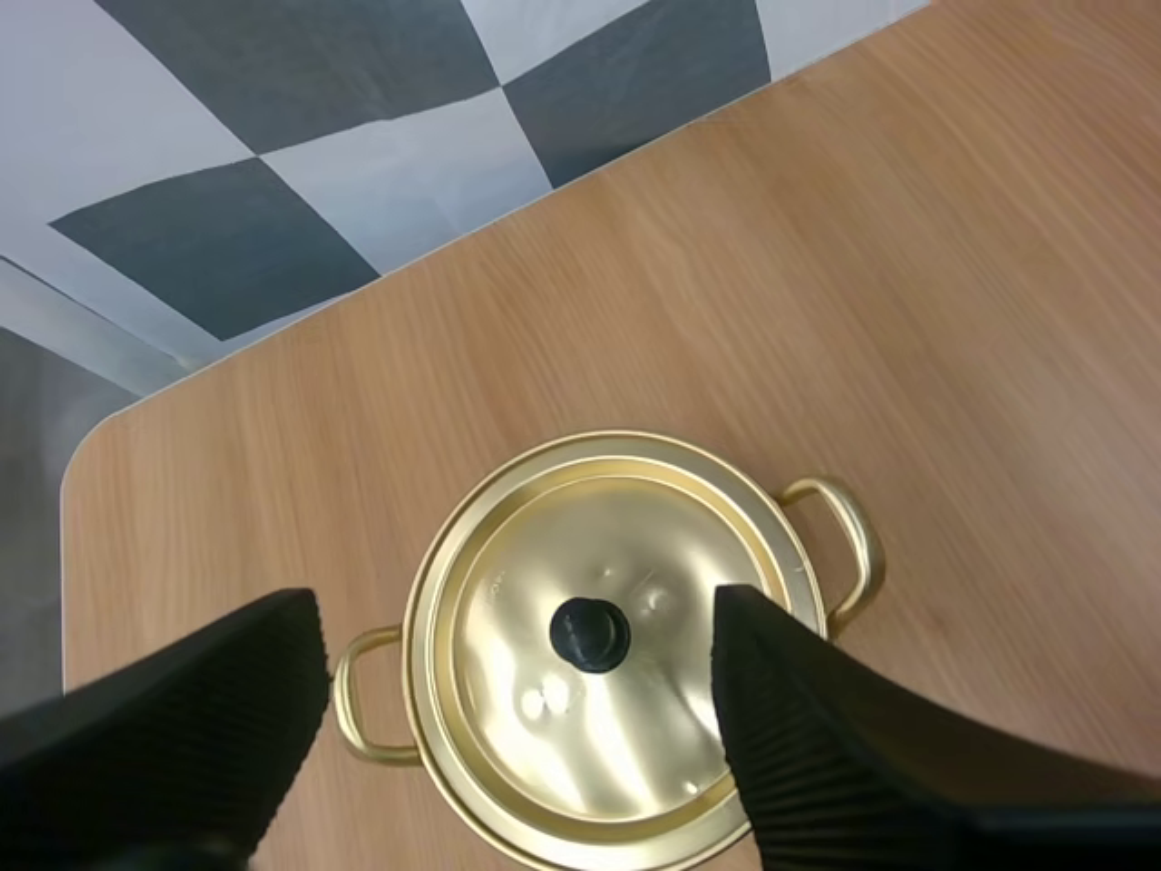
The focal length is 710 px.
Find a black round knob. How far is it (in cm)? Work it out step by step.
Location: (590, 626)
Edge pixels: (550, 635), (630, 635)
Size in pixels = 630 - 550 = 80 px
True size ≈ 3.1 cm
Depth = focal length · true size / size in pixels = 710 · 3.1 / 80 = 27.5 cm
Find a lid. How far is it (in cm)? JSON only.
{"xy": [590, 715], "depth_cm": 27.4}
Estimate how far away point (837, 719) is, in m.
0.071
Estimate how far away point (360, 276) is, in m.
0.524
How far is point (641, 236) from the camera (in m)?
0.431
